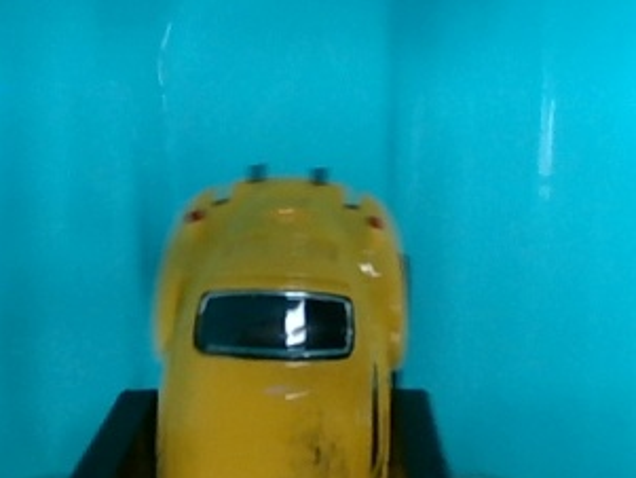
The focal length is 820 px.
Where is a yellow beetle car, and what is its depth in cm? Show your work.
Pixel: (279, 305)
Edges: (161, 396), (389, 397)
Apparent size = sqrt((389 - 161)^2 + (397 - 396)^2) = 228 px
Actual size ≈ 3.8 cm
Distance = focal length * actual size / apparent size = 820 * 3.8 / 228 = 13.7 cm
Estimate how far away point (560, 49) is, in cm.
21.1
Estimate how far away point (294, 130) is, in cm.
18.8
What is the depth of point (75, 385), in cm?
17.6
